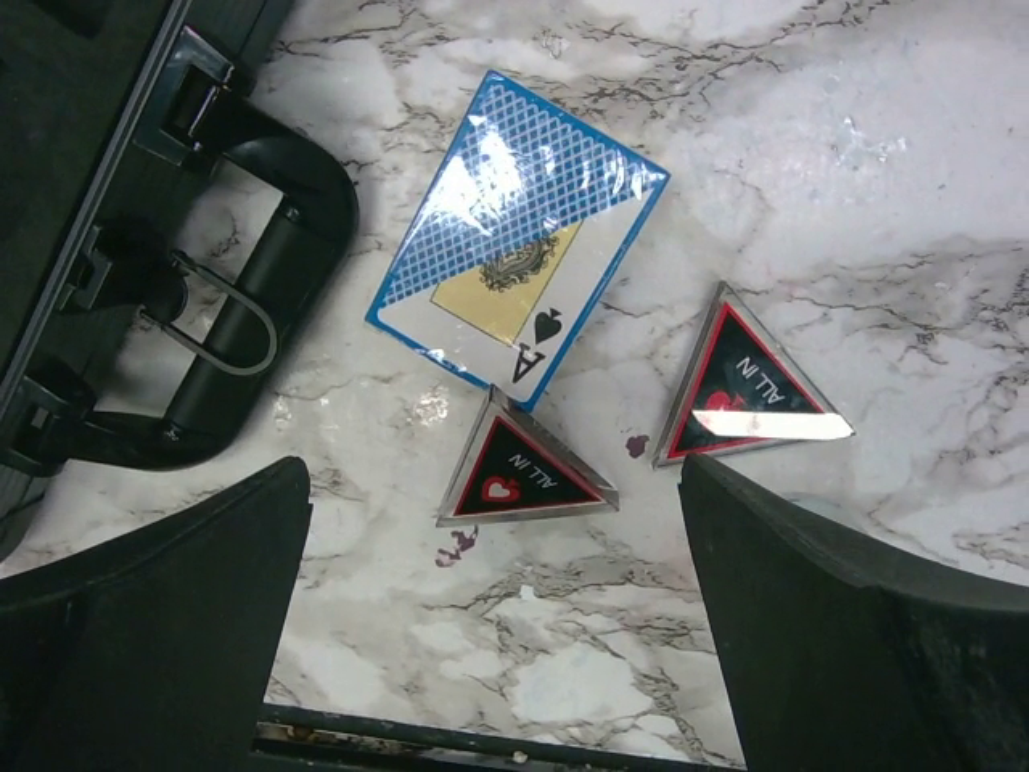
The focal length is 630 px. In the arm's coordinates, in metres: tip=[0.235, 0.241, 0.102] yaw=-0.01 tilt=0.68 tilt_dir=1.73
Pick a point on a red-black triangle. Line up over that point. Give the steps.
Red-black triangle: at (516, 475)
Spot straight below the gripper: (530, 409)
Error right in the image ≈ -0.006 m
Error up in the image ≈ -0.025 m
Image right, in the arm's axes = (cos(yaw), sin(yaw)) = (cos(-0.01), sin(-0.01)) = (1.000, -0.010)
Image up, in the arm's axes = (-sin(yaw), cos(yaw)) = (0.010, 1.000)
Move = error right * image right + error up * image up = -0.006 * (1.000, -0.010) + (-0.025) * (0.010, 1.000) = (-0.006, -0.025) m
Goal = tip + move = (0.235, 0.241) + (-0.006, -0.025) = (0.229, 0.216) m
Distance to move = sqrt((-0.006)^2 + (-0.025)^2) = 0.026 m
Lined up before moving (within 0.02 m)? 0.026 >= 0.02, so no
